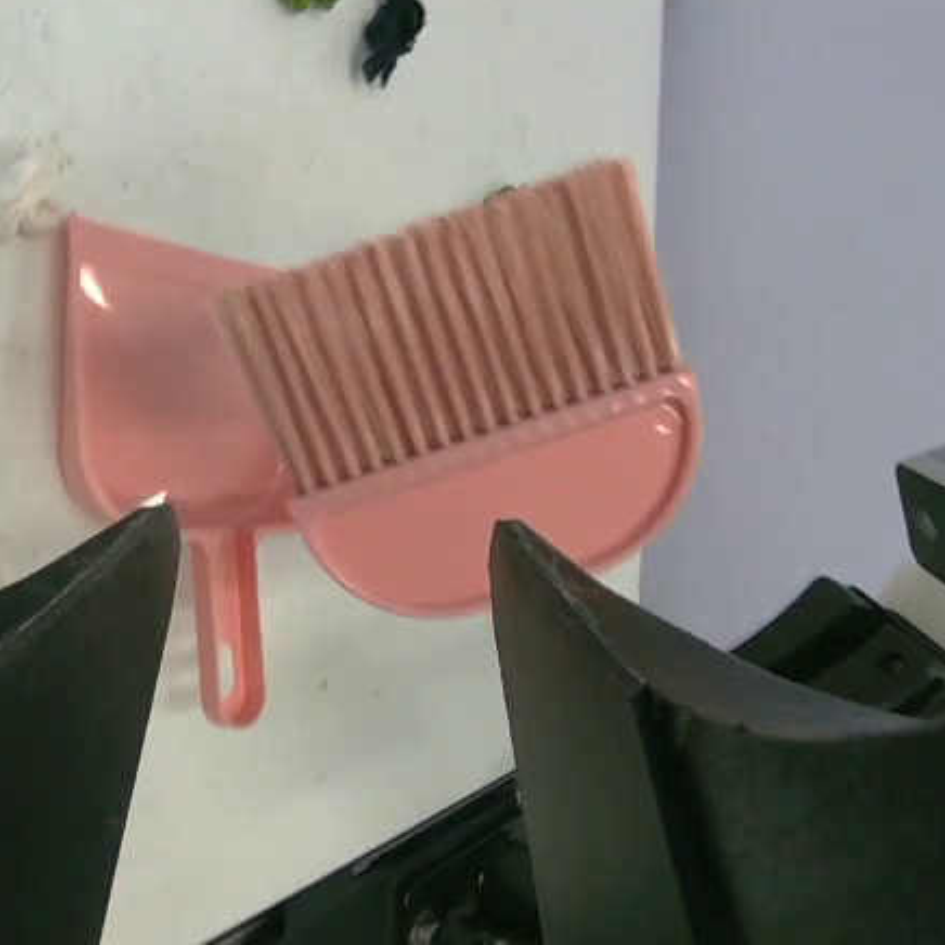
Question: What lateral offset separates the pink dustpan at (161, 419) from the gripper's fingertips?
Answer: Roughly 8.2 centimetres to the left.

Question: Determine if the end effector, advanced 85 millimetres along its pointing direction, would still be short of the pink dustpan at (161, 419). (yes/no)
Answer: yes

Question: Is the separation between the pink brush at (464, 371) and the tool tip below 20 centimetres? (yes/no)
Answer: yes

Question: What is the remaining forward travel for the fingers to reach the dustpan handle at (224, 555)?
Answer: 10.4 centimetres in the pointing direction.

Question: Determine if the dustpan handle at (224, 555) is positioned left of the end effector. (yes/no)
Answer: yes

